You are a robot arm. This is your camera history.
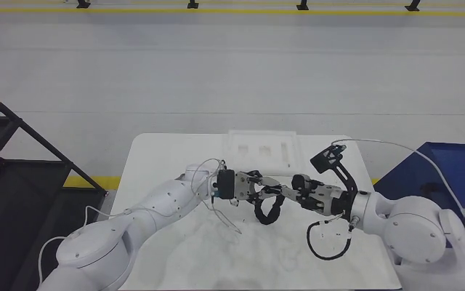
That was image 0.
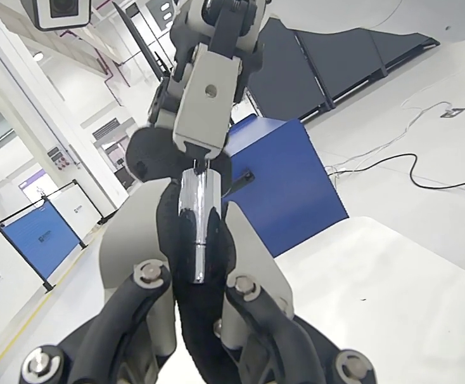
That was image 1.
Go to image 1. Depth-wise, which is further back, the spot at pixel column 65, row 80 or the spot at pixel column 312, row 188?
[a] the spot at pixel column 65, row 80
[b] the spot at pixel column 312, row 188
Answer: [a] the spot at pixel column 65, row 80
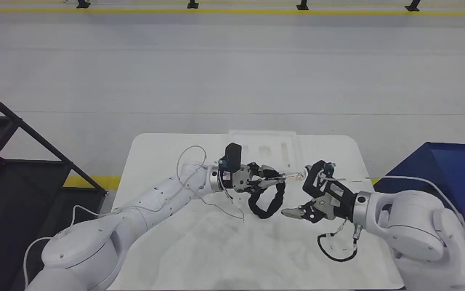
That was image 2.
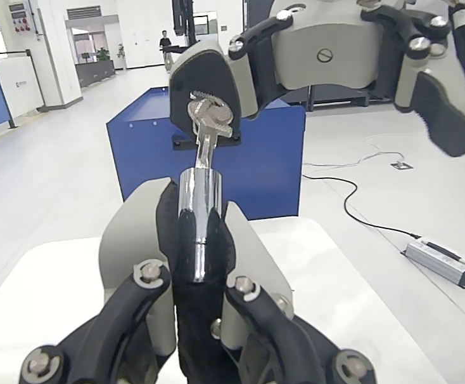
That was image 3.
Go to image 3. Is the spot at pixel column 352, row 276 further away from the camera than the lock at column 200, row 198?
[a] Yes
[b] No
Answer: [a] Yes
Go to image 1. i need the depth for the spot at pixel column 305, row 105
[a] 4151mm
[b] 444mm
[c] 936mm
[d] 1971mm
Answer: [a] 4151mm
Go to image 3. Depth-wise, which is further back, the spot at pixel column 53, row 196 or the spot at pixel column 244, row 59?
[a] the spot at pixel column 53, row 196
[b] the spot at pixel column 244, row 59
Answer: [a] the spot at pixel column 53, row 196
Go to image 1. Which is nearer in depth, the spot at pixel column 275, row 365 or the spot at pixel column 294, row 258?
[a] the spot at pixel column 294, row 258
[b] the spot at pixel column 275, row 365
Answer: [b] the spot at pixel column 275, row 365
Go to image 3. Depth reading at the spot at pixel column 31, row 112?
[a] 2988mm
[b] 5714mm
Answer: [b] 5714mm
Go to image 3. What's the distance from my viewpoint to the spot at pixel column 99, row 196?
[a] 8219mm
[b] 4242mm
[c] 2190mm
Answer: [c] 2190mm
